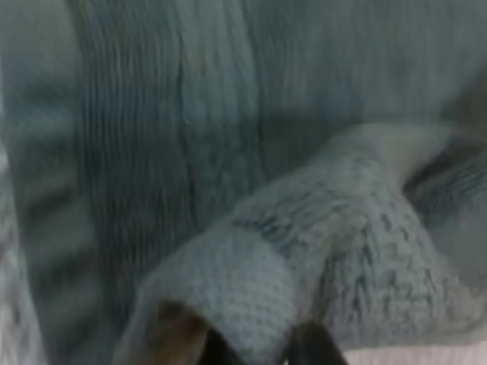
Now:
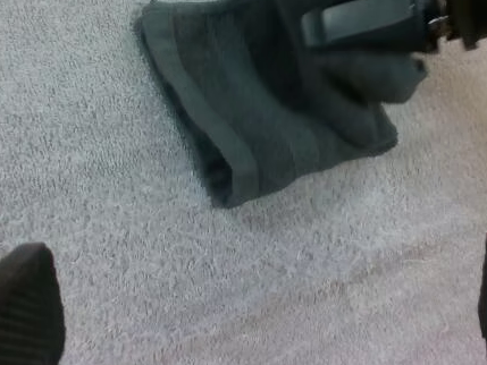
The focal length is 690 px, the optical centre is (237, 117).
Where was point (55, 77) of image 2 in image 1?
out of view
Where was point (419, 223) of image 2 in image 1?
out of view
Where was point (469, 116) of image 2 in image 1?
out of view
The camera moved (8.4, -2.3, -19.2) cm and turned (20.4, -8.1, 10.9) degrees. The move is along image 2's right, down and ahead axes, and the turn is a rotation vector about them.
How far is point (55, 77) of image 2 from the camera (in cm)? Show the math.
In image 1: out of view, so can't triangulate
Depth: about 36.2 cm
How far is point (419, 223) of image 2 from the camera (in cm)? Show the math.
In image 1: out of view, so can't triangulate
Depth: about 44.3 cm
